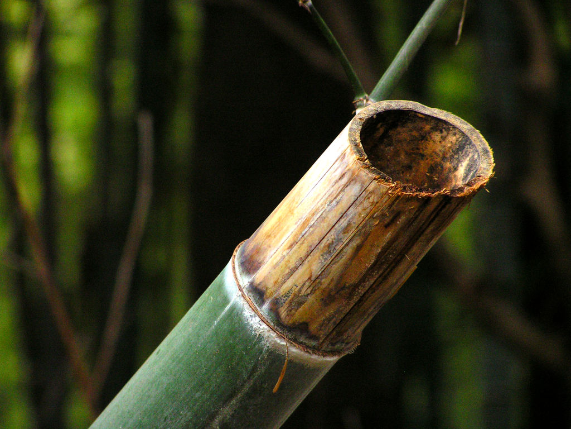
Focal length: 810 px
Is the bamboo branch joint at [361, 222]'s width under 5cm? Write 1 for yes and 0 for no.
0
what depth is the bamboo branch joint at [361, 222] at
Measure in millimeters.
453mm
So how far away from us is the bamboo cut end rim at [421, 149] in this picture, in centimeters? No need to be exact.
49cm
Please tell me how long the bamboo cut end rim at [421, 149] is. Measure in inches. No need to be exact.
3in
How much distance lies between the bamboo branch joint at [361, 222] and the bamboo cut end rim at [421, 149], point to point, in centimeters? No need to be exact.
7cm
